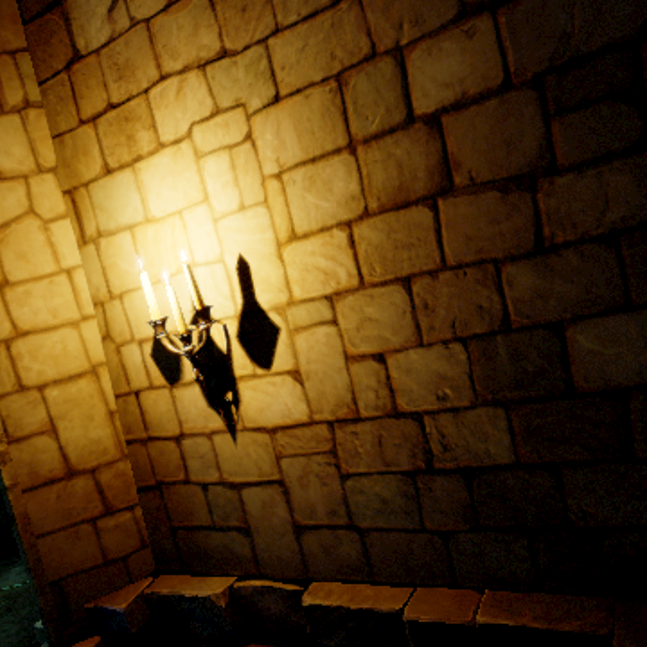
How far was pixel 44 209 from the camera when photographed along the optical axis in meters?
3.73

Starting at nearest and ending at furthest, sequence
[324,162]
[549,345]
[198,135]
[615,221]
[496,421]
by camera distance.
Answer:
1. [615,221]
2. [549,345]
3. [496,421]
4. [324,162]
5. [198,135]

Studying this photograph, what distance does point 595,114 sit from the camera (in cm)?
233

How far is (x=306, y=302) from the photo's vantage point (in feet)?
10.1

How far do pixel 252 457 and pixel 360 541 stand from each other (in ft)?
2.64

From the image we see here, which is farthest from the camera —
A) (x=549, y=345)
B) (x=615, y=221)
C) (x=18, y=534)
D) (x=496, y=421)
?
(x=18, y=534)

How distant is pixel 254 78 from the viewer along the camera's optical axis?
299 cm

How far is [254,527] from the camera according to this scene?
3525mm

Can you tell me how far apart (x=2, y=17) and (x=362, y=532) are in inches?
148

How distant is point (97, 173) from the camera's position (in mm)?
3586

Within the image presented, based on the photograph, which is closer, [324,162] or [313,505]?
[324,162]

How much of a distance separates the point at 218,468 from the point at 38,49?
9.18ft

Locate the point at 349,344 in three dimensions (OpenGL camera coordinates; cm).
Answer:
(14, -12, -300)

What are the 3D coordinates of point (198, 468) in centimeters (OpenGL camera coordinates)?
(-80, -94, -365)

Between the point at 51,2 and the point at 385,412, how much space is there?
3082 millimetres

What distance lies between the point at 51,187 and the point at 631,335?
135 inches

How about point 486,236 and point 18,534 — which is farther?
point 18,534

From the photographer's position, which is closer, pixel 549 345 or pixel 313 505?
pixel 549 345

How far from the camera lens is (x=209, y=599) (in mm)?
3571

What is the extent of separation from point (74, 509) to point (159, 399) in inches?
39.4

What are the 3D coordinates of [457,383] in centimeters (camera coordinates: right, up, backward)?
(65, -30, -277)

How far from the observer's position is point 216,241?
3.28 metres

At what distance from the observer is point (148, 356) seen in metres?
3.68
